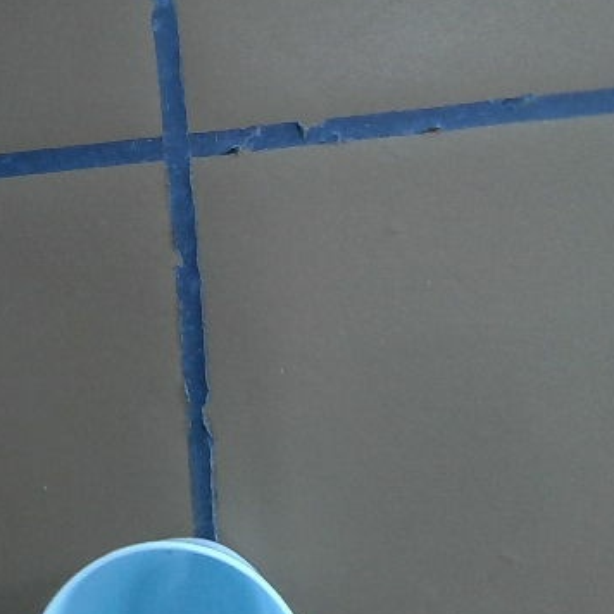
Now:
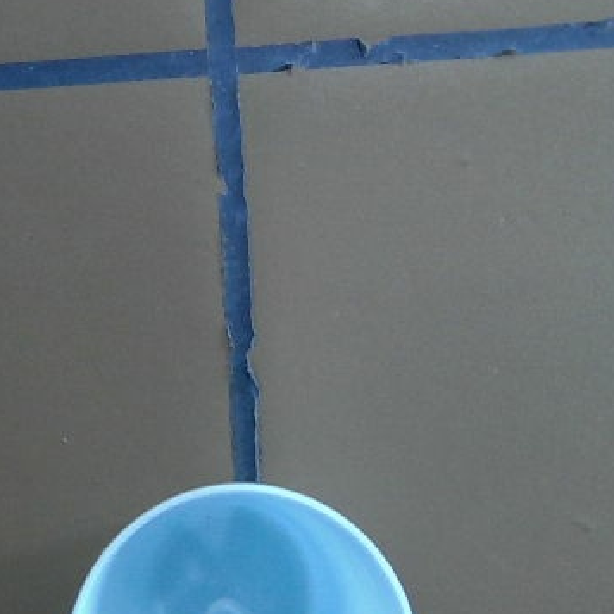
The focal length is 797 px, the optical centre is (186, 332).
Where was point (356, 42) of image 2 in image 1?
[295, 125]
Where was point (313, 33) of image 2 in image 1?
[257, 118]
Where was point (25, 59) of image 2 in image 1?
[4, 151]
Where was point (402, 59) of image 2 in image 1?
[337, 139]
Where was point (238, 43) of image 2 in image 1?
[191, 130]
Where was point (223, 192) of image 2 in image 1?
[179, 264]
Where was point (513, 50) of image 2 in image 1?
[437, 128]
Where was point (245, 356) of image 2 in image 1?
[201, 410]
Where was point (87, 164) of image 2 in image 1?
[59, 243]
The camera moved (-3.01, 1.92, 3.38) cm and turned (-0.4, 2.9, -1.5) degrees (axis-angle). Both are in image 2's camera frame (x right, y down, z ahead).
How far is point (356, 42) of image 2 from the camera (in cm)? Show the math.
In image 1: (295, 125)
Lens distortion: small
With the camera's turn undone = (295, 125) rotated by (0.4, -2.9, 1.5) degrees = (260, 123)
Disparity in x = 260 - 356 = -96 px
Pixels from centre = 260 - 186 = 74 px
Depth = (focal length · move right - pixels from centre · move ahead) / disparity = (797 · (-3.01) - 74 · 3.38) / (-96) = (-2398.97 - 250.12) / (-96) = -2649.09 / (-96) = 27.6 cm
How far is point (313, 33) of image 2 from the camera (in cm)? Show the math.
In image 1: (257, 118)
Lens distortion: small
With the camera's turn undone = (257, 118) rotated by (0.4, -2.9, 1.5) degrees = (222, 114)
Disparity in x = 222 - 313 = -91 px
Pixels from centre = 222 - 186 = 36 px
Depth = (focal length · move right - pixels from centre · move ahead) / disparity = (797 · (-3.01) - 36 · 3.38) / (-91) = (-2398.97 - 121.68) / (-91) = -2520.65 / (-91) = 27.7 cm
